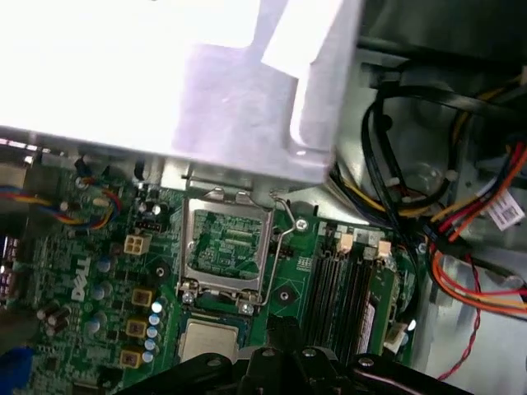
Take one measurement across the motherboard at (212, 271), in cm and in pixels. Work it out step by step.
Real span ≈ 22.9 cm
Opposite edges: (17, 296), (399, 249)
Apparent span = √((399 - 17)² + (296 - 249)²) = 385 px
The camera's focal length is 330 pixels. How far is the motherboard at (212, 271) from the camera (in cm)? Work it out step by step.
Distance = focal length × real span / apparent span = 330 × 22.9 / 385 = 19.6 cm
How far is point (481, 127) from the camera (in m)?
0.20
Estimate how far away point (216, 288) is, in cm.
18.8
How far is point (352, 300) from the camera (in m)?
0.19
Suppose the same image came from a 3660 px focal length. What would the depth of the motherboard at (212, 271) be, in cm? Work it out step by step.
Distance = focal length × real span / apparent span = 3660 × 22.9 / 385 = 217.7 cm
